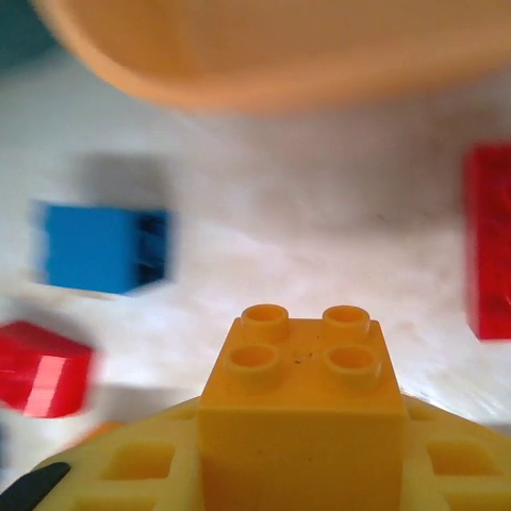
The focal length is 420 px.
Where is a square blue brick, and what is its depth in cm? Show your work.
Pixel: (102, 249)
Opposite edges: (102, 291), (107, 208)
Apparent span = sqrt((107 - 102)**2 + (291 - 208)**2) = 83 px
Real span ~ 3.1 cm
Distance = focal length * real span / apparent span = 420 * 3.1 / 83 = 15.7 cm
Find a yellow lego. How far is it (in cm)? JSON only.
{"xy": [301, 425], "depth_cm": 5.8}
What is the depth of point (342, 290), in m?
0.169
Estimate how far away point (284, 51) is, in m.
0.158
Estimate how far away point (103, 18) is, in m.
0.121
